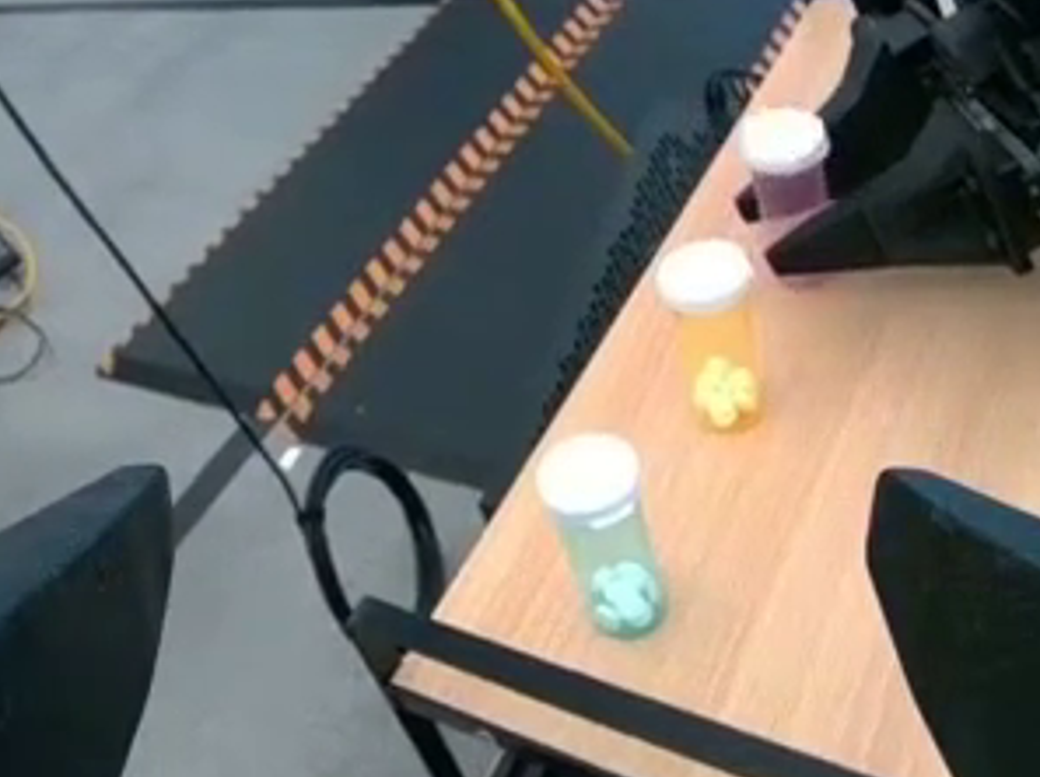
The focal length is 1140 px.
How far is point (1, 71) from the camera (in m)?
3.69
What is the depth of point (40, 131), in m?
3.25
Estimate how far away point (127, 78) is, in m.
3.33
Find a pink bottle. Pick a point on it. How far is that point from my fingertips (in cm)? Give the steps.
Where the fingertips would meet: at (516, 534), depth ~ 11.0 cm
Pink bottle: at (782, 166), depth ~ 36.9 cm
Forward = object depth - fingertip depth = 36.9 - 11.0 = 25.9 cm
Right of the fingertips ~ 11.1 cm
Down from the fingertips ~ -7.5 cm
Total distance = sqrt(forward**2 + right**2 + down**2) = sqrt(25.9**2 + 11.1**2 + (-7.5)**2) = 29.2 cm
